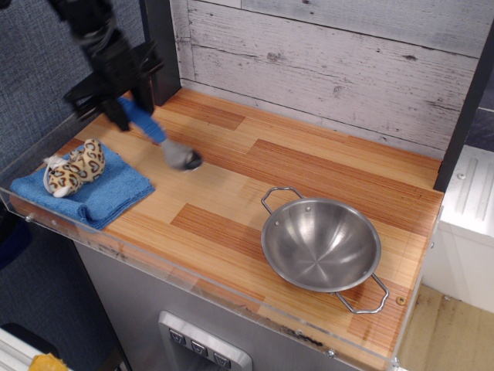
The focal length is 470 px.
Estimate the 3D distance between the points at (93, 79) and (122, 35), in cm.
6.1
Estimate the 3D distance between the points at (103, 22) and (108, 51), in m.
0.027
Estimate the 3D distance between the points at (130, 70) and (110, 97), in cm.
4.4
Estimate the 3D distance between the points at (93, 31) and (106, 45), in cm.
2.1
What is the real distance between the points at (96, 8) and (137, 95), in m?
0.112
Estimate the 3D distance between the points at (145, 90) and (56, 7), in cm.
10.9
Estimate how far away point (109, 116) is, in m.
0.450
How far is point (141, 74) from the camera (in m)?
0.423
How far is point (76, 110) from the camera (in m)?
0.436
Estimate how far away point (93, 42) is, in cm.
39.4
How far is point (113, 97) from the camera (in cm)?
44.3
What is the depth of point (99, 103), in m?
0.443
